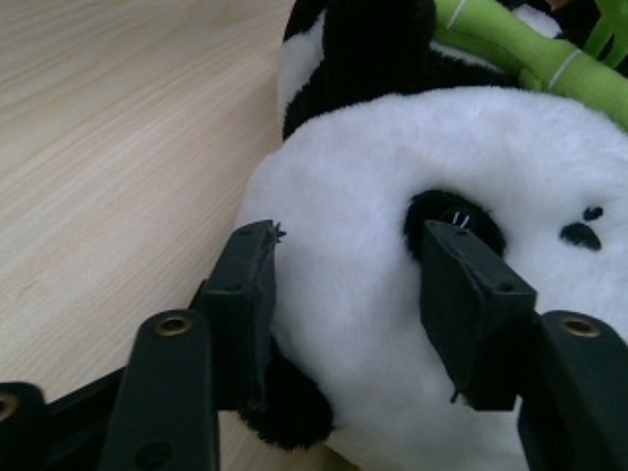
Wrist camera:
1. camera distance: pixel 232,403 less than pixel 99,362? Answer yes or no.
yes
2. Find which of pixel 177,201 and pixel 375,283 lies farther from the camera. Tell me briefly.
My answer is pixel 177,201.
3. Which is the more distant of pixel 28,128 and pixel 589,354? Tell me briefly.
Pixel 28,128 is farther.
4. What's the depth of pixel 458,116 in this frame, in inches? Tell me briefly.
Roughly 4.5 inches from the viewpoint.
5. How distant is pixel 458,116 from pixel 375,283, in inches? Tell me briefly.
They're about 2.0 inches apart.
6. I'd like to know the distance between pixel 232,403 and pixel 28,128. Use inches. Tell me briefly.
Estimated: 7.1 inches.
